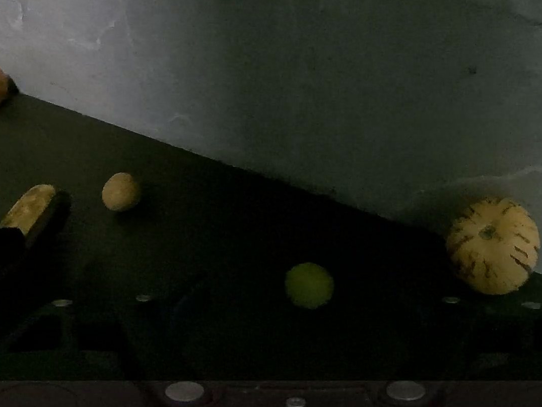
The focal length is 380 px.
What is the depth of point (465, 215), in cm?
19.0
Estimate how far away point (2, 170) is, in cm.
28.7
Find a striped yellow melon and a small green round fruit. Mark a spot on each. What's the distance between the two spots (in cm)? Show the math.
Striped yellow melon: pixel (493, 244), depth: about 16.9 cm
Small green round fruit: pixel (309, 284), depth: about 18.5 cm
Difference in the image plane: about 9.4 cm
Depth difference = 18.5 - 16.9 = 1.6 cm
Distance = sqrt(difference in the image plane^2 + depth difference^2) = sqrt(9.4^2 + 1.6^2) = 9.5 cm
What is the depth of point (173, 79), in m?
0.253
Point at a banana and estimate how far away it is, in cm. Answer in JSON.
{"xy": [29, 209], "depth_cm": 21.3}
